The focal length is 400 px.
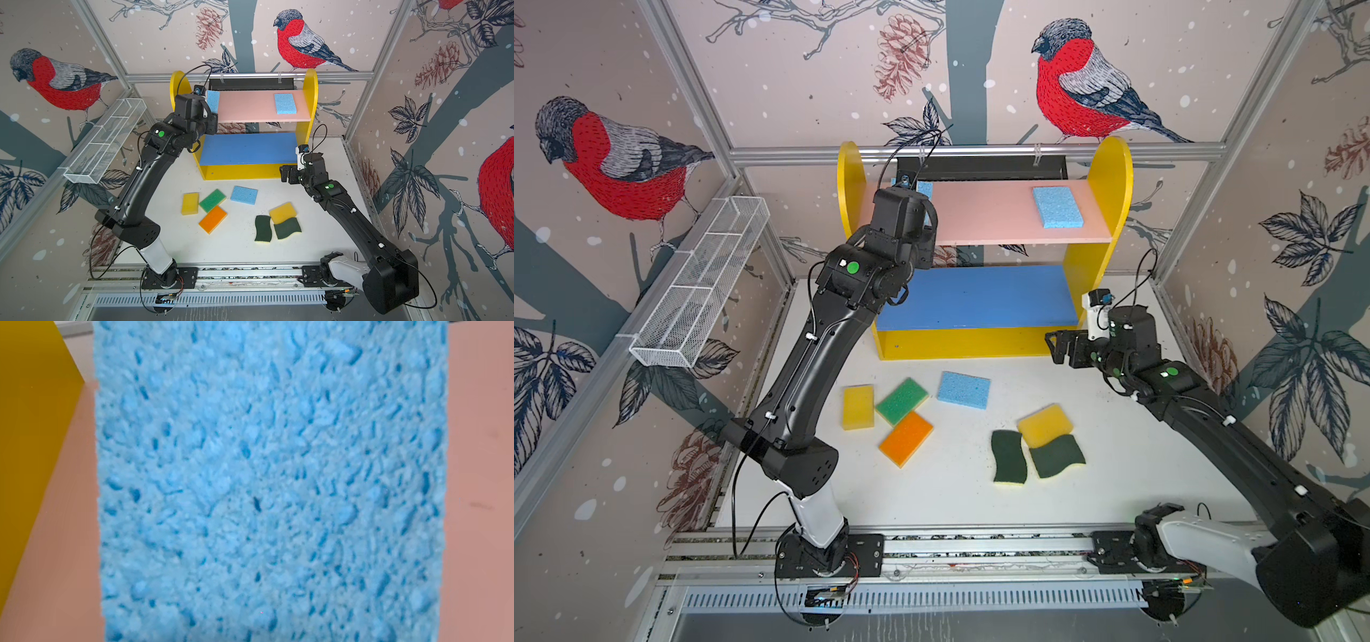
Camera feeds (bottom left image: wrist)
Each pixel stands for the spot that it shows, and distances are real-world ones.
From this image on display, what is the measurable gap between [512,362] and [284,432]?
0.190 m

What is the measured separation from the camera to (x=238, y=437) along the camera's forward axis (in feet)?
0.244

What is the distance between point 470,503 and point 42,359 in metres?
0.209

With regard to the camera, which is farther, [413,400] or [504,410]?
[504,410]

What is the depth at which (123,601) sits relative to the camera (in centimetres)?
7.5

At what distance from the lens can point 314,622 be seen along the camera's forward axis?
0.073 m

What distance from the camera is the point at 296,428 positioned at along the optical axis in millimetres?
74

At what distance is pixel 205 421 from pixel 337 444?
0.024m

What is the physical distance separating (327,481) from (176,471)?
28 mm

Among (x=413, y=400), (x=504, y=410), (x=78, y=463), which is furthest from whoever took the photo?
(x=78, y=463)

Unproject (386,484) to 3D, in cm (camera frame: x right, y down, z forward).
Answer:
(2.4, 0.1, 7.3)

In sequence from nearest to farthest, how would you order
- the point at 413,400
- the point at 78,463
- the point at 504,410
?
the point at 413,400
the point at 504,410
the point at 78,463

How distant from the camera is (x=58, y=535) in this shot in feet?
0.574

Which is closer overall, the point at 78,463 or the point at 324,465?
the point at 324,465

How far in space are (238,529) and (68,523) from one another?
0.132 m

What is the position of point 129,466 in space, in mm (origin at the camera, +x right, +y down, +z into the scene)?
(-23, -2, 75)

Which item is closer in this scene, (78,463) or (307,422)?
(307,422)

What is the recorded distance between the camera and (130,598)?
75mm

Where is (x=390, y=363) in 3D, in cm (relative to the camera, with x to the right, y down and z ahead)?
(2.4, -1.9, 7.3)

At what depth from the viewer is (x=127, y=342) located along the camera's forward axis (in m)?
0.075

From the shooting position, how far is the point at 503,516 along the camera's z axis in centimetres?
14.9

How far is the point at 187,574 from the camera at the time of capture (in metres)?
0.075

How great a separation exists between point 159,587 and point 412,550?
0.155ft
